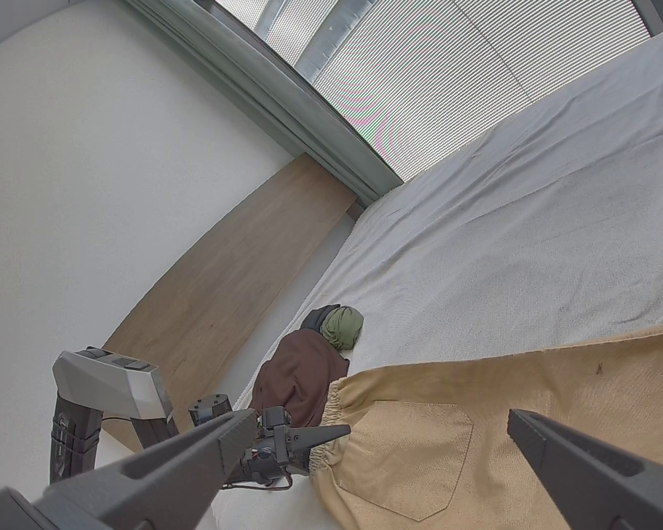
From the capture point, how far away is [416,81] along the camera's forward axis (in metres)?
1.035

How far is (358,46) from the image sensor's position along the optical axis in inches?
41.41

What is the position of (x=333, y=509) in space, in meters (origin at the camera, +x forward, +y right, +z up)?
(0.240, -0.010, -0.272)

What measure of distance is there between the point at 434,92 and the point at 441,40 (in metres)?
0.231

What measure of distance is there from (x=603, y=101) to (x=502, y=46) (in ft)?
1.989

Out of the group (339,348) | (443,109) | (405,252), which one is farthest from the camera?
(443,109)

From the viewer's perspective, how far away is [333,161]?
1395 mm

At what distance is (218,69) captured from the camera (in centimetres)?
128.6

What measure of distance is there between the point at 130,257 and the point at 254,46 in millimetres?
1192

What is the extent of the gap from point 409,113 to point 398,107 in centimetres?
6.2

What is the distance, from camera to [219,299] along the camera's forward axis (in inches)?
40.06

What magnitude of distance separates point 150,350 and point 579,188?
3.984 feet

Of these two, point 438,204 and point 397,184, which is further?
point 397,184

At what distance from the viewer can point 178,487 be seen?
0.051 meters

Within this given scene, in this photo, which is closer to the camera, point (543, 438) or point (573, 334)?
point (543, 438)

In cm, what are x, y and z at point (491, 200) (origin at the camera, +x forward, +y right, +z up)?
(49.4, 32.8, 13.8)

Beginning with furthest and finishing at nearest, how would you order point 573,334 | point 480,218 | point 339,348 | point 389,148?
point 389,148 > point 339,348 > point 480,218 > point 573,334

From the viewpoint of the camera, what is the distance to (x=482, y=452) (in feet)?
0.623

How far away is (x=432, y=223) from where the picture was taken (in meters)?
0.636

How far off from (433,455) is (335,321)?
403 mm

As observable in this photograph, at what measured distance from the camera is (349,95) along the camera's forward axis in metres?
1.246

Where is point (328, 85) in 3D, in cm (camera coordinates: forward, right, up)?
(126.4, -4.2, 92.1)

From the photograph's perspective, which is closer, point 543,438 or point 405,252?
point 543,438
